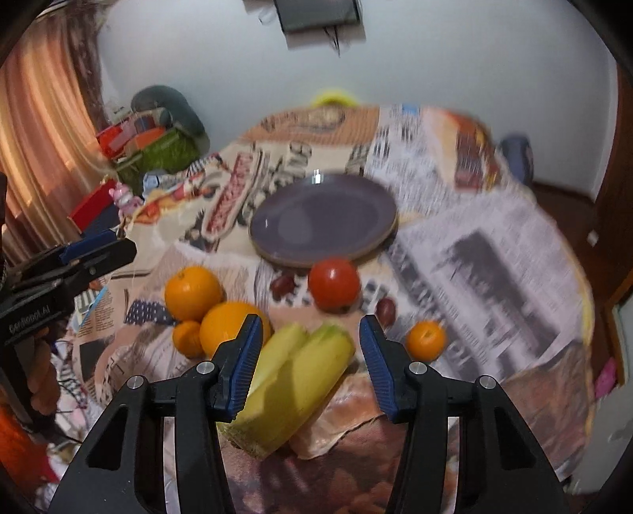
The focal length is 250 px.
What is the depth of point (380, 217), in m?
0.287
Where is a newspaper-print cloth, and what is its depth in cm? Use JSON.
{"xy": [475, 259], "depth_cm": 23.4}
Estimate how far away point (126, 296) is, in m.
0.335
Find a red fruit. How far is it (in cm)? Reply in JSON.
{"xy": [332, 279], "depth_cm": 21.0}
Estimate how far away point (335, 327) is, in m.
0.172
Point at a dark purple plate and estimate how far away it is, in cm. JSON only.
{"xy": [321, 216], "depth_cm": 32.1}
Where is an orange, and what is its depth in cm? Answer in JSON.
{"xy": [194, 290], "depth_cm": 22.7}
